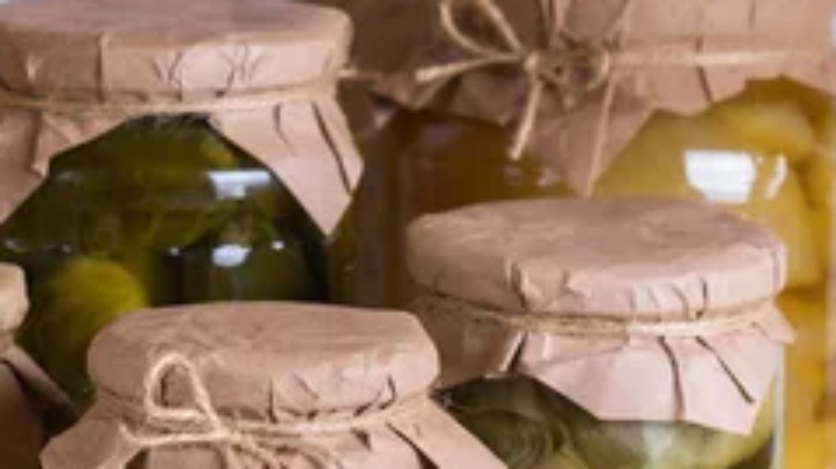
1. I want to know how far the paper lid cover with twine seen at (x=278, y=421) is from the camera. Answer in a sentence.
From the lens, the paper lid cover with twine seen at (x=278, y=421) is about 41.4 inches away.
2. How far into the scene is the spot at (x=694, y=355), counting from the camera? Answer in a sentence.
The distance between the lens and the spot at (x=694, y=355) is 43.2 inches.
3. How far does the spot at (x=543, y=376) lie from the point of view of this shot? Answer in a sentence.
The spot at (x=543, y=376) is at a depth of 43.1 inches.
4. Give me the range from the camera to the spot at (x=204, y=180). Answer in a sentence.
From the lens, the spot at (x=204, y=180) is about 45.3 inches away.
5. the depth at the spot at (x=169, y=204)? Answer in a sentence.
From the viewpoint of this photo, the spot at (x=169, y=204) is 45.3 inches away.
